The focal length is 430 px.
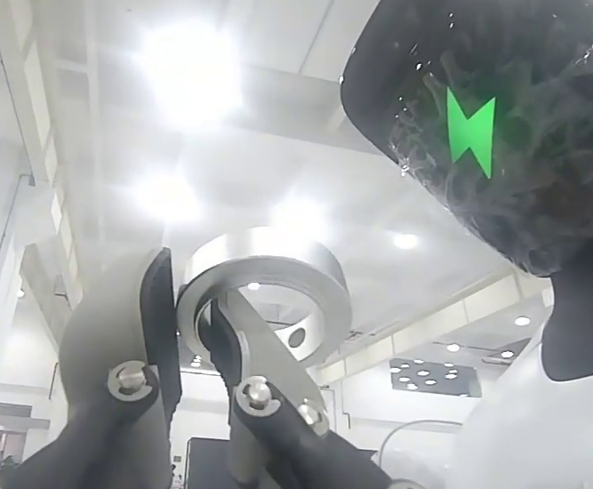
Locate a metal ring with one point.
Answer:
[269, 275]

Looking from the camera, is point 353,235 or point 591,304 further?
point 353,235

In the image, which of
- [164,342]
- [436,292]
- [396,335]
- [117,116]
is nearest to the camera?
[164,342]

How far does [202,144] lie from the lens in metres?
5.336

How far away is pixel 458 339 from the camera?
848.9 cm

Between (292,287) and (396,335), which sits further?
(396,335)

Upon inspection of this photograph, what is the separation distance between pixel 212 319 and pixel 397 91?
0.247 meters

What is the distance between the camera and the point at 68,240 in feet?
20.005

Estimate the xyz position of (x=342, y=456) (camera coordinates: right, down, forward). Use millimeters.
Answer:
(9, 40, 81)

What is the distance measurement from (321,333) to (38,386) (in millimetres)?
7453

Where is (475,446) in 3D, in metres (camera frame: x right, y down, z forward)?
(0.118, 0.134, 0.297)

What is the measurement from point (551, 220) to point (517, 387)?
0.105 meters

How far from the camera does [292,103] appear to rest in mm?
5171

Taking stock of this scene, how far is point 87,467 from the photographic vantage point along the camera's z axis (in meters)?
0.067

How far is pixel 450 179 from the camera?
1.058 ft

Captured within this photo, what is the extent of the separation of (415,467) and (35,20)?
16.966ft

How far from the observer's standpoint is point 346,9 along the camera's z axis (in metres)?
4.037

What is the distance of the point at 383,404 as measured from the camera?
27.372 feet
